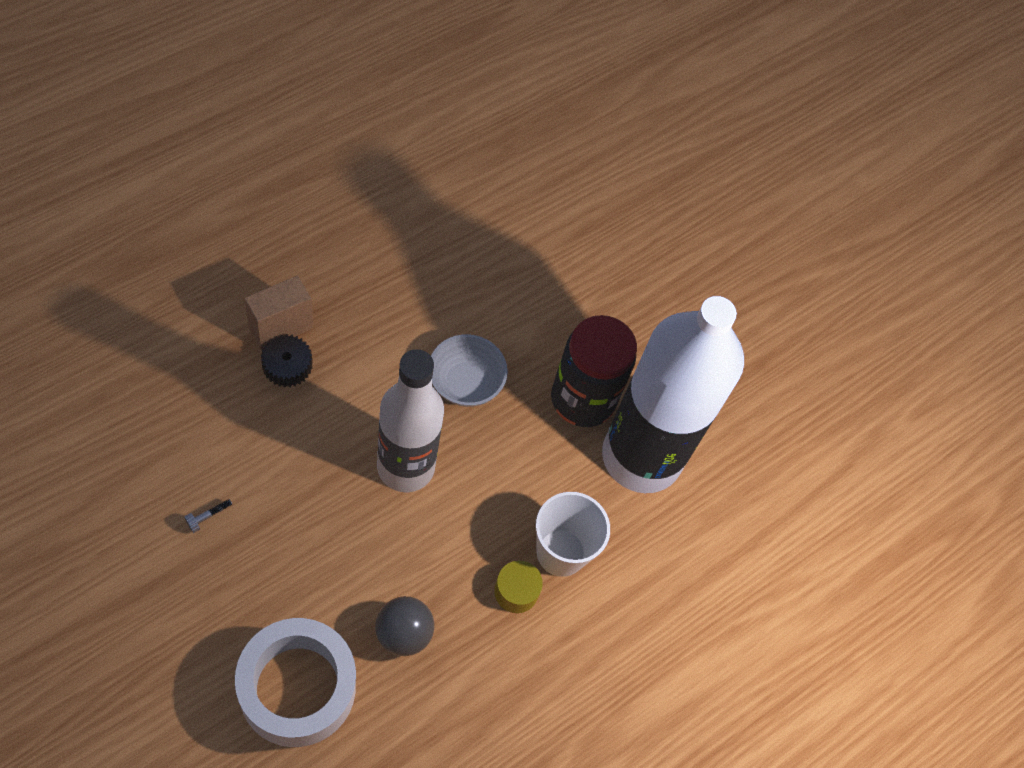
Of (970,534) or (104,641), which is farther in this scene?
(970,534)

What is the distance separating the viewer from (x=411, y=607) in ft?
3.932

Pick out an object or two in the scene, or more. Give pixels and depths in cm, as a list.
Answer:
- bolt (205,515): 125.7 cm
- ball (404,626): 118.8 cm

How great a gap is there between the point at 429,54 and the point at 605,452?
1.839 ft

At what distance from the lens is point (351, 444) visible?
1322 millimetres

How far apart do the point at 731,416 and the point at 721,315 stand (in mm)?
330

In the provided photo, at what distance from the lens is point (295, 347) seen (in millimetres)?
1340

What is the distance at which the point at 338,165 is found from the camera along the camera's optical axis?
147.2cm

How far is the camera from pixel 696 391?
3.687 ft

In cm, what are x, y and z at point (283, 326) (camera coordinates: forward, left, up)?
(133.5, 23.9, 6.0)

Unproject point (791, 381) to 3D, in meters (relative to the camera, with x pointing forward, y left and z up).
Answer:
(1.415, -0.310, 0.003)

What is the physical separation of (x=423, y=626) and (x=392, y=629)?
2.9 cm

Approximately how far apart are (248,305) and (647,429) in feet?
1.402

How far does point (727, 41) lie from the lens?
1.622m

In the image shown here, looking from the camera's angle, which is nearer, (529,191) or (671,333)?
(671,333)

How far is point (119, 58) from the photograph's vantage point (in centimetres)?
150.2

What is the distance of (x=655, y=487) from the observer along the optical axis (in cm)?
132.3

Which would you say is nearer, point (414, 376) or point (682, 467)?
point (414, 376)
